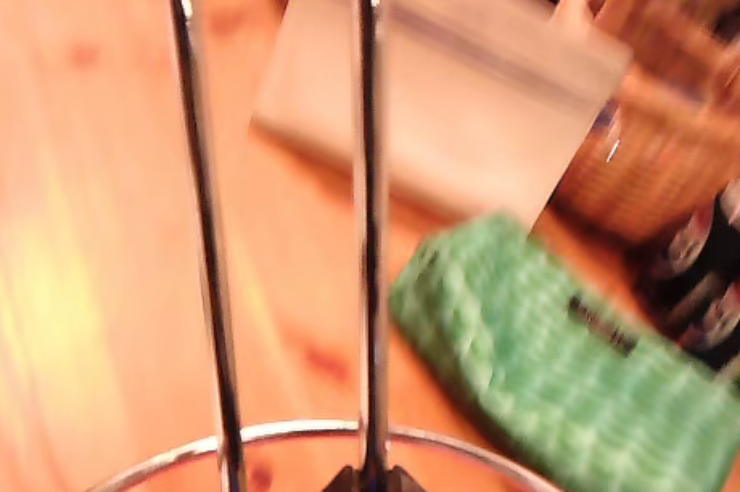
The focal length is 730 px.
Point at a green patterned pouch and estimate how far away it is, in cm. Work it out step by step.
Pixel: (560, 373)
Opposite edges: (409, 261), (719, 491)
Span in the image = √((719 − 409)² + (491 − 261)²) = 386 px
Real span ≈ 21.3 cm
Distance = focal length × real span / span in the image = 730 × 21.3 / 386 = 40.3 cm
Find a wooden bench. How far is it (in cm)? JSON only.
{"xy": [29, 269], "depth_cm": 38.2}
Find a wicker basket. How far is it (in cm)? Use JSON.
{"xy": [674, 124], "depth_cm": 51.2}
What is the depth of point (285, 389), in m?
0.393
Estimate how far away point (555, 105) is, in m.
0.493
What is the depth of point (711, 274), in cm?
49.9
